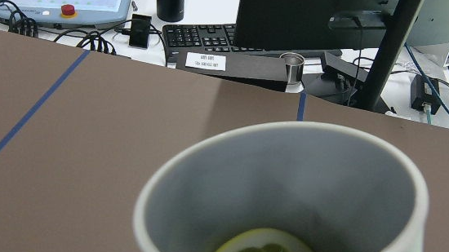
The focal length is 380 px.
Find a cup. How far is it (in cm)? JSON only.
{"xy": [328, 184], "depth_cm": 15.0}
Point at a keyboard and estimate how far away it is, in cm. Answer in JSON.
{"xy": [180, 37], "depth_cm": 91.2}
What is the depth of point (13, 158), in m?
0.498
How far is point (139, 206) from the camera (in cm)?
11.8
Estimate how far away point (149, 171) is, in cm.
51.5
